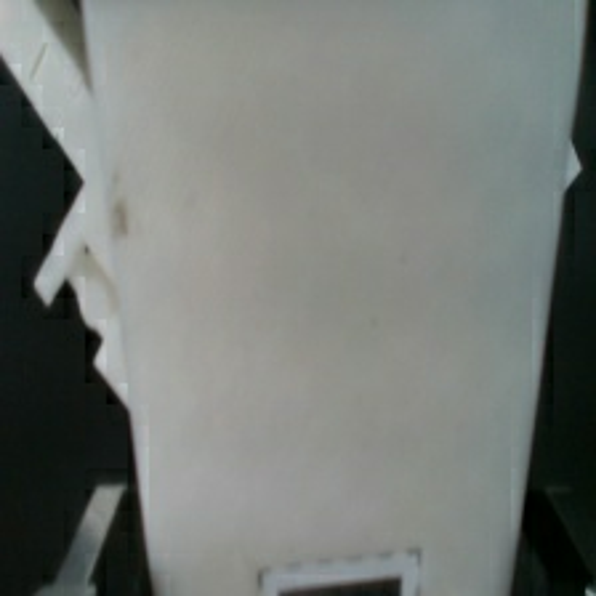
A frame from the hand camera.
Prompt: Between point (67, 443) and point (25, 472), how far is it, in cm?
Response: 3.0

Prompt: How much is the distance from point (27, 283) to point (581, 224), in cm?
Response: 30.6

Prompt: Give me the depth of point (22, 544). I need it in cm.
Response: 27.2

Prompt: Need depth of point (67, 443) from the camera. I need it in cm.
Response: 25.6

